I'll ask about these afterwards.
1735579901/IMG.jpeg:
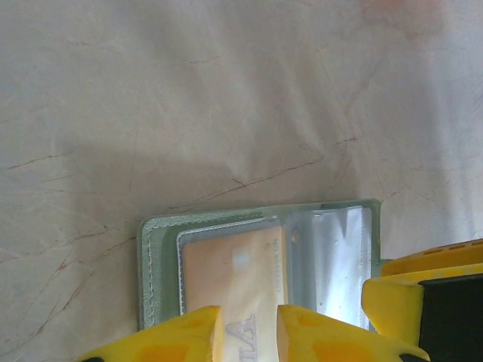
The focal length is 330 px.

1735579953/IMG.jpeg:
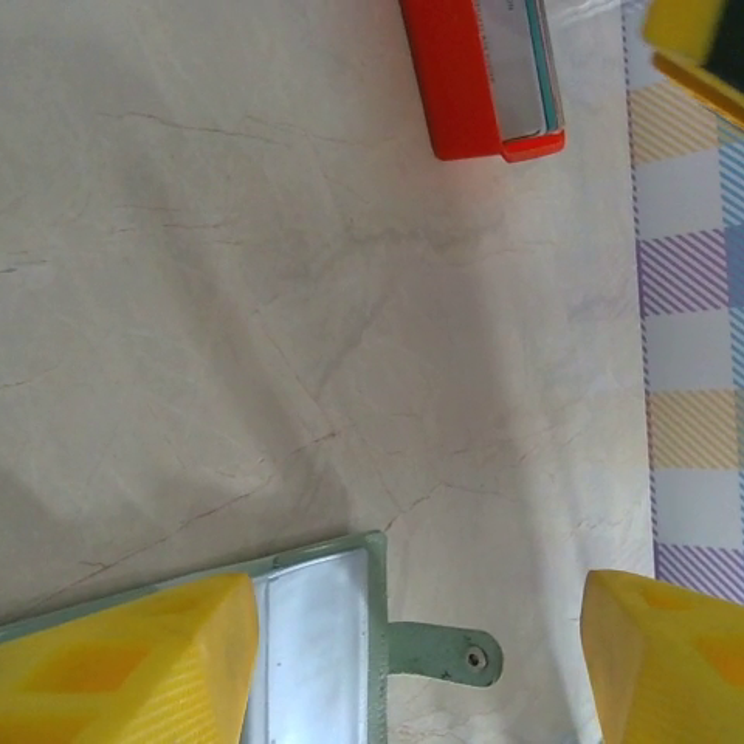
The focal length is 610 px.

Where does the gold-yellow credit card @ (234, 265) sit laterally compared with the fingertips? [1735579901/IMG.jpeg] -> It comes to 0.6 cm to the left.
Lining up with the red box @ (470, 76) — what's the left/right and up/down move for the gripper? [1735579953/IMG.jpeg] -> 2.7 cm to the right and 7.3 cm up to line up with the red box @ (470, 76).
